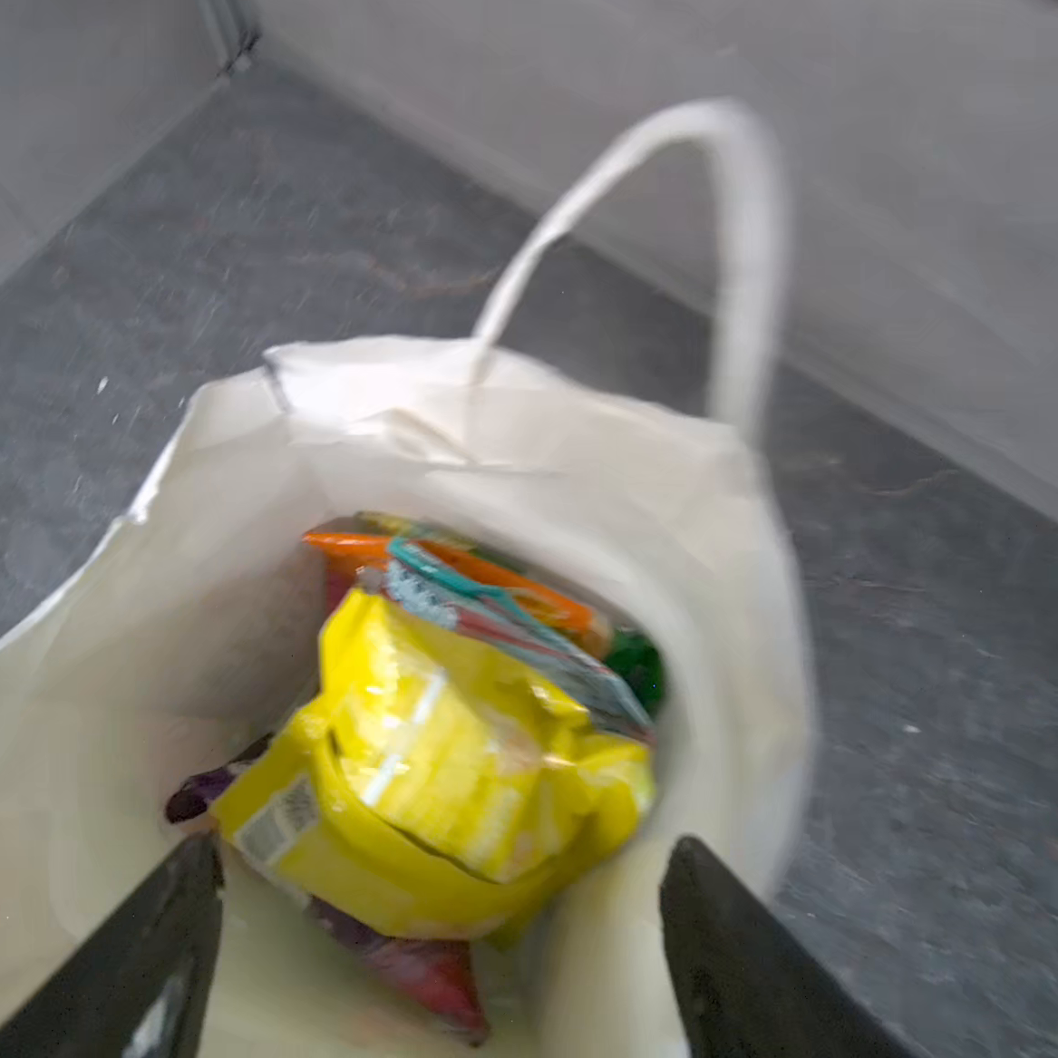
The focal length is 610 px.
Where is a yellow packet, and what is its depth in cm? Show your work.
Location: (438, 791)
Endpoints: (301, 710), (571, 879)
Span in the image = sqrt((571 - 301)**2 + (879 - 710)**2) = 319 px
Actual span ~ 11.1 cm
Depth = focal length * actual span / span in the image = 610 * 11.1 / 319 = 21.2 cm
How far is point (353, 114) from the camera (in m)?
0.542
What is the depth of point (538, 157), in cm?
49.6
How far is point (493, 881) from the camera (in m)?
0.200
